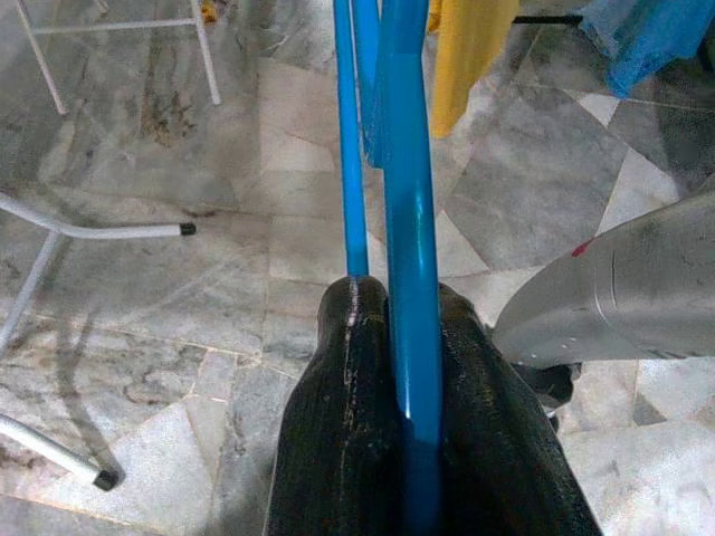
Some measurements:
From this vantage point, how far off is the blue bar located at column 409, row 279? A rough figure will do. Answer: Around 65 mm.
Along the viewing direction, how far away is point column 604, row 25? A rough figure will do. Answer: Around 1113 mm.
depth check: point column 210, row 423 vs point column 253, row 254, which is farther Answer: Point column 253, row 254.
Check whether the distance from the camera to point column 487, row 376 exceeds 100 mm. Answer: No.
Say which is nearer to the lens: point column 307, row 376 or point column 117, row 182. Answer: Point column 307, row 376.
